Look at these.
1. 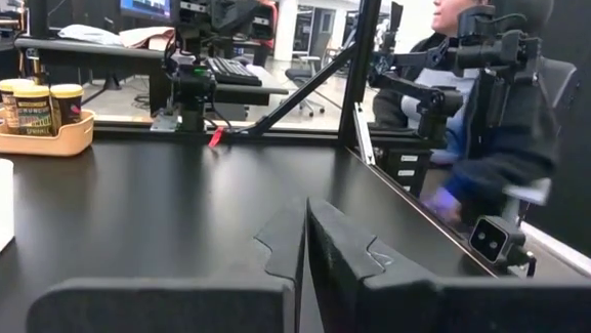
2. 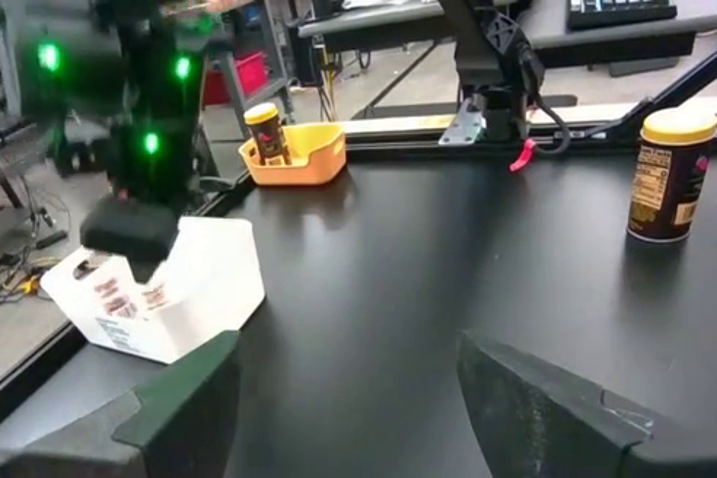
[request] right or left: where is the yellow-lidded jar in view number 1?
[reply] left
